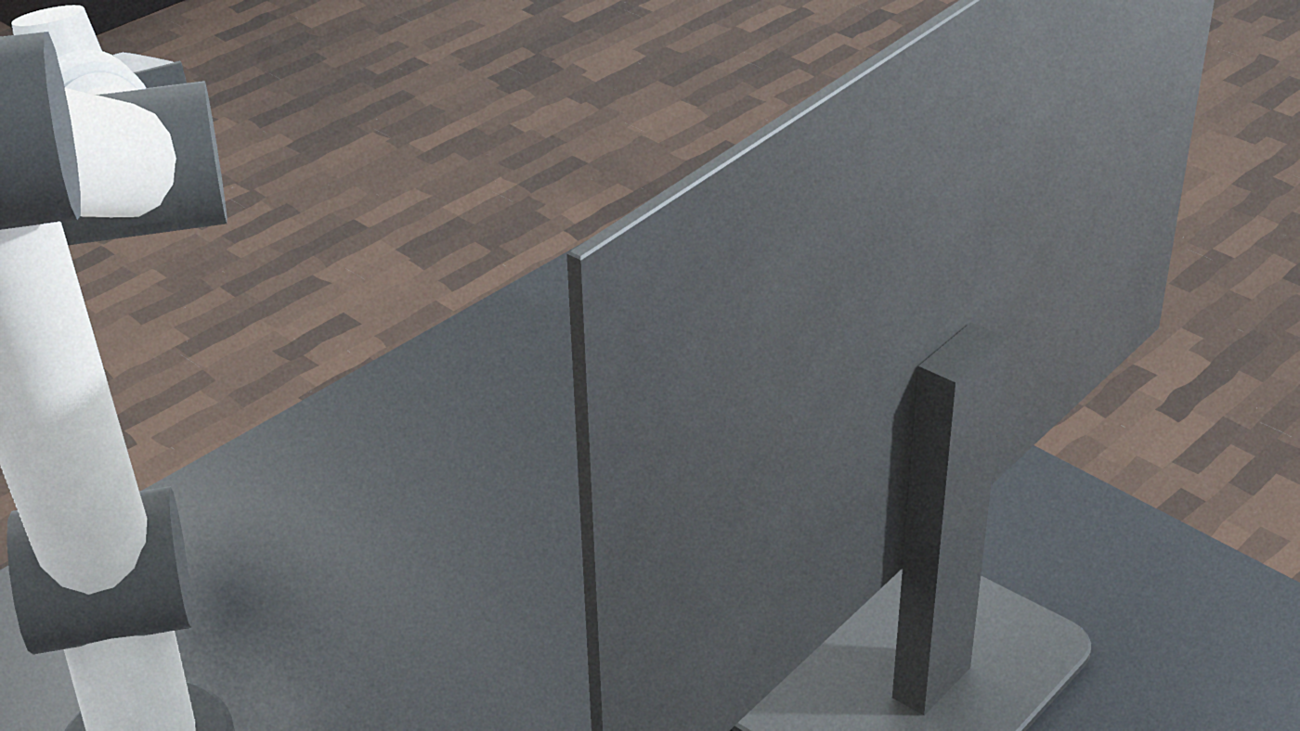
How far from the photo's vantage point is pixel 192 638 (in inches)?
52.97

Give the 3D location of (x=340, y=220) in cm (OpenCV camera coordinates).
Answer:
(-46.1, -21.6, 291.4)

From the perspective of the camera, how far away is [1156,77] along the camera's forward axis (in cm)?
123.0

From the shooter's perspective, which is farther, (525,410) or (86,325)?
(525,410)

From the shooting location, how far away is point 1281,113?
3120 mm

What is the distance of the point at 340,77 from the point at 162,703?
7.272 feet

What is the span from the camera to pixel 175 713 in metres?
1.192

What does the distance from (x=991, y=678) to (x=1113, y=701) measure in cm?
8.1

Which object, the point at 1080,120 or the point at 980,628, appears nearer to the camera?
the point at 1080,120

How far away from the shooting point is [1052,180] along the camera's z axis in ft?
3.825

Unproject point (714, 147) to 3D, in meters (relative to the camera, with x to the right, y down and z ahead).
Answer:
(0.101, -0.341, 3.065)

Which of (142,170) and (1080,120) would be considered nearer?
(142,170)

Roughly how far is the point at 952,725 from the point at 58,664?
601 millimetres

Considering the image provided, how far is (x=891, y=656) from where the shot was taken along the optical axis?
1.306 metres

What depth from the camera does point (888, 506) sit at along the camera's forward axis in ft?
3.805

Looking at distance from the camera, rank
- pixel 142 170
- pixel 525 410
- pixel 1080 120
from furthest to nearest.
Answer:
pixel 525 410 > pixel 1080 120 > pixel 142 170

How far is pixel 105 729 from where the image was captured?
117.8 cm

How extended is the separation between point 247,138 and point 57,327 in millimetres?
2243

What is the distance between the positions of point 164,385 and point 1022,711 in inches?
63.31

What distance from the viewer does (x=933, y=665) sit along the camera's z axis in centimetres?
124.2

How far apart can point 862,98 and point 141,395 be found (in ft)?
5.926

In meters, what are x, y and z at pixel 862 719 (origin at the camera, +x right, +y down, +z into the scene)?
(0.137, 0.228, 1.261)

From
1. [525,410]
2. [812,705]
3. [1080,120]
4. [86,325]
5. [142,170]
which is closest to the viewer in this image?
[86,325]
